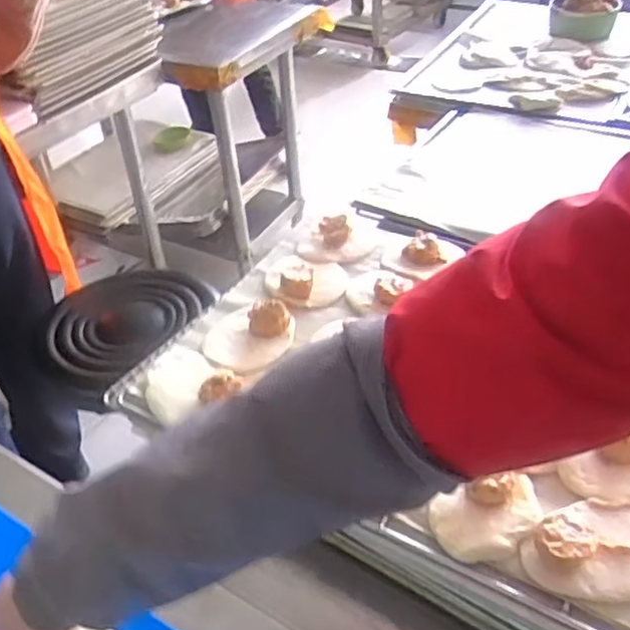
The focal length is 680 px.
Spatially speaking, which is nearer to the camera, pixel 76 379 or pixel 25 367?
pixel 76 379

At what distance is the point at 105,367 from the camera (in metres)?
1.037

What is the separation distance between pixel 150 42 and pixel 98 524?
1.513 metres

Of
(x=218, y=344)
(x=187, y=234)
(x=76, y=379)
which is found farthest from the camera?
(x=187, y=234)

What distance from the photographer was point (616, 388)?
293mm

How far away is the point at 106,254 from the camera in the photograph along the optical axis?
85.70 inches

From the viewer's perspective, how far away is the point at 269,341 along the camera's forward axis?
0.733 meters

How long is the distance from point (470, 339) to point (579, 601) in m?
0.299

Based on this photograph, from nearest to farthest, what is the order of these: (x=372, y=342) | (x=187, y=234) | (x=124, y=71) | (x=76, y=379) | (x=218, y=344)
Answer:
(x=372, y=342)
(x=218, y=344)
(x=76, y=379)
(x=124, y=71)
(x=187, y=234)

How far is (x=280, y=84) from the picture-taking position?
8.821ft

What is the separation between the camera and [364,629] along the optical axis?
597mm

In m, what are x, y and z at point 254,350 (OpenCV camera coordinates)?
(-0.065, 0.038, 0.724)

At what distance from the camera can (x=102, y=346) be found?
1080mm

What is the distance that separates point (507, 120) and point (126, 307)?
0.742 meters

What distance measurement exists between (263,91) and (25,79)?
137.5cm

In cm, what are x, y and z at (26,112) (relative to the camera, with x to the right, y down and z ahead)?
(-61.8, -43.3, 144.1)

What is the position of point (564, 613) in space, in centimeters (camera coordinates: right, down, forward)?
(18.4, 22.0, 50.4)

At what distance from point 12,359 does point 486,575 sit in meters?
1.129

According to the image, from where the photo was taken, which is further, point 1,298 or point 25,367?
point 25,367

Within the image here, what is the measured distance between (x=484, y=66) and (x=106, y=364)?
90.8 cm

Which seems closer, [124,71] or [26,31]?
[26,31]

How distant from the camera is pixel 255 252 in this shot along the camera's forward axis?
2.156 meters

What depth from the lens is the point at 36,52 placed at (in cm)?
140.8
